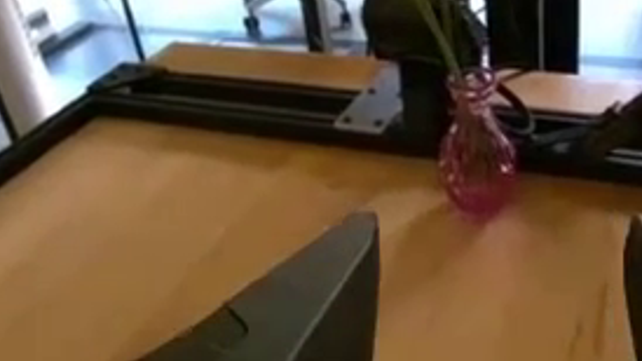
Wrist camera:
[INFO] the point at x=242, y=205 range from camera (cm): 64.8
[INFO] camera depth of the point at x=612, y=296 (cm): 49.0
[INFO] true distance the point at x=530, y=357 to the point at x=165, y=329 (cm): 24.5
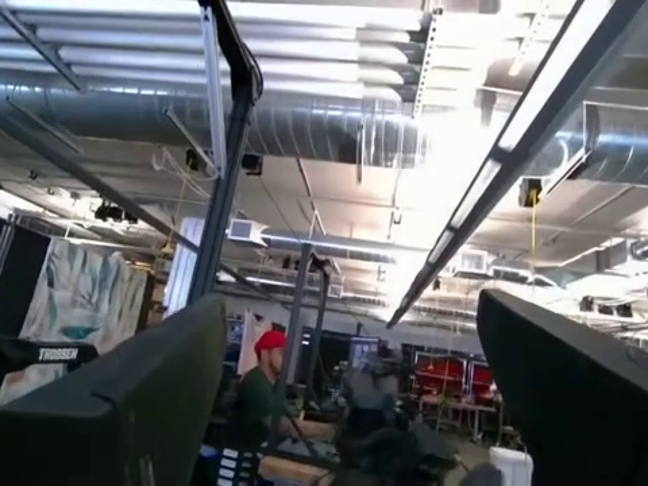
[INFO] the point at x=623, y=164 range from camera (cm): 208.7
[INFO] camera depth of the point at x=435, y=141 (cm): 240.3
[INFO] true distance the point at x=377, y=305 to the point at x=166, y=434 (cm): 514.2
